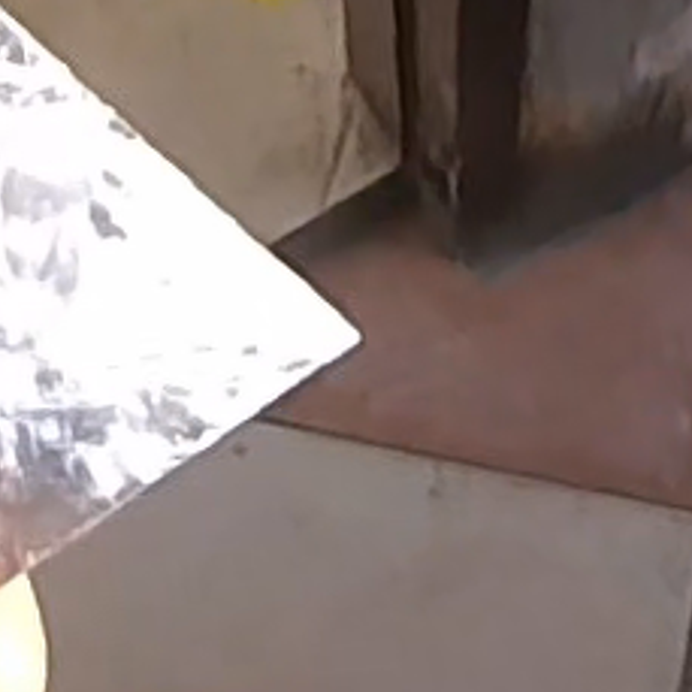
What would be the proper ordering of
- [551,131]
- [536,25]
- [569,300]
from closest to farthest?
[536,25] → [551,131] → [569,300]

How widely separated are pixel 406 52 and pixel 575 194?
0.132m

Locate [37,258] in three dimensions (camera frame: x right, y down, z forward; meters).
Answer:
(-0.070, -0.020, 0.394)

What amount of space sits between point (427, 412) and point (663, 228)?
17.7 centimetres

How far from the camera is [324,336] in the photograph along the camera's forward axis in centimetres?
39.2

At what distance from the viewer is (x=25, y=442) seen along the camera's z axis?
0.383 metres

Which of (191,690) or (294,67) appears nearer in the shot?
(191,690)

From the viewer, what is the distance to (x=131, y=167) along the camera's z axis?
0.401m

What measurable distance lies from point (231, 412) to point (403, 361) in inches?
20.58

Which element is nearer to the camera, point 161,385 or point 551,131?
point 161,385

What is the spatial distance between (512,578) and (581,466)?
0.073 m

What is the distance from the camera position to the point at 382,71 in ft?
2.855

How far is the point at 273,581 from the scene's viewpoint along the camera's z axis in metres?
0.873

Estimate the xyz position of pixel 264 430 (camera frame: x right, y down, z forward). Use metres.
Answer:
(-0.043, 0.044, 0.899)

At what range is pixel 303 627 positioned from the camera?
34.19 inches

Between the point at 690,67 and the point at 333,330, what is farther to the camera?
the point at 690,67

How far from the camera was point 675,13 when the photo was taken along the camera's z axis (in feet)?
2.636

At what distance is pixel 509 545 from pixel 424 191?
201 millimetres

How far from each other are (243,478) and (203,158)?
7.43 inches

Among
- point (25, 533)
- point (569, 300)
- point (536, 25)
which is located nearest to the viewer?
point (25, 533)

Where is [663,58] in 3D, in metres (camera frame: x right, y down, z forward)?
(0.156, -0.141, 0.844)

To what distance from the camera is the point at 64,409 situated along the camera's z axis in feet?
1.261

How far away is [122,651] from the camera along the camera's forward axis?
863 mm
